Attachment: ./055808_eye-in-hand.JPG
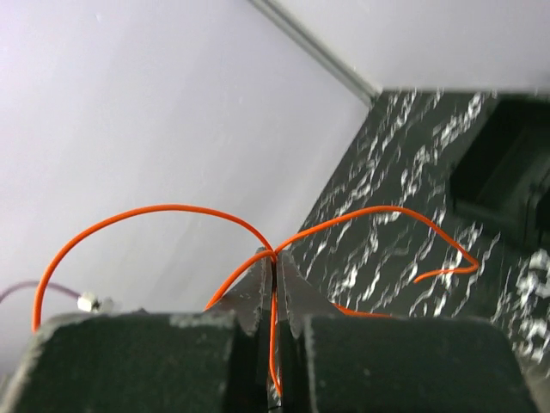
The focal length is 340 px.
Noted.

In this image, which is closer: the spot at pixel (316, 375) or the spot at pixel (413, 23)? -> That would be the spot at pixel (316, 375).
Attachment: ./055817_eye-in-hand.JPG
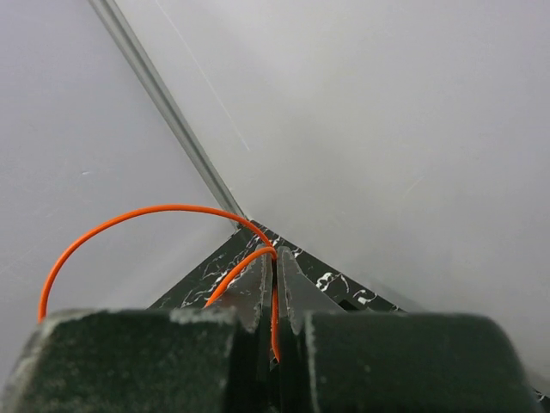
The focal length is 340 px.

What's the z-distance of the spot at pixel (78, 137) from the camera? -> Somewhere near 58.4 centimeters.
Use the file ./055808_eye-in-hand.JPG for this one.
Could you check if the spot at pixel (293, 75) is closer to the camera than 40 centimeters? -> no
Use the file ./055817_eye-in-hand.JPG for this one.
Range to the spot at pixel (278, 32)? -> The depth is 28.8 centimeters.
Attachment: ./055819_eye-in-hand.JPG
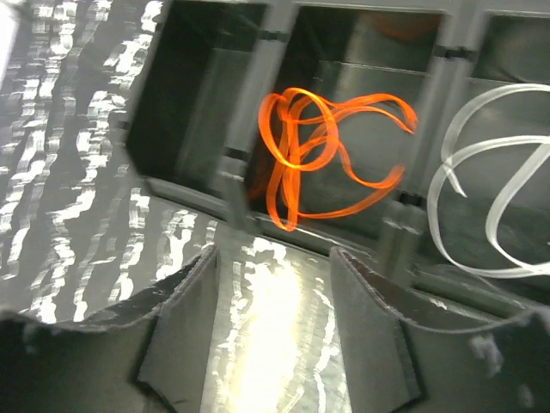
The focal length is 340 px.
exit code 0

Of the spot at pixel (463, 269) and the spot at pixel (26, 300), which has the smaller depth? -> It's the spot at pixel (463, 269).
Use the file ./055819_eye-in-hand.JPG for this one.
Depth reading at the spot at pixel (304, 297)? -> Around 29.2 centimeters.
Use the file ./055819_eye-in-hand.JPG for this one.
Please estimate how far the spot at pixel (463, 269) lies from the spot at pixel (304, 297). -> About 12.6 centimeters, straight-line.
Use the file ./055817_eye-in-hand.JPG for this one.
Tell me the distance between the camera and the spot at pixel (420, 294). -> Close to 40.4 centimeters.
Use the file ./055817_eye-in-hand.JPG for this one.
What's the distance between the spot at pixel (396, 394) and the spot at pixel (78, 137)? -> Roughly 67.6 centimeters.
